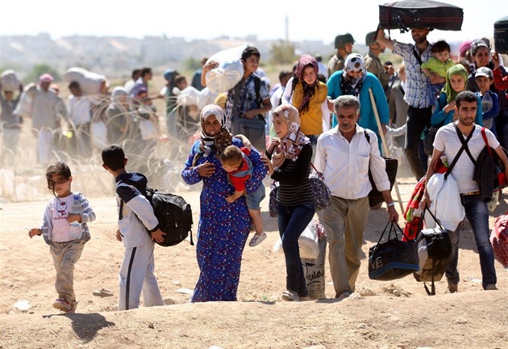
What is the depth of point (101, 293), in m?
14.741
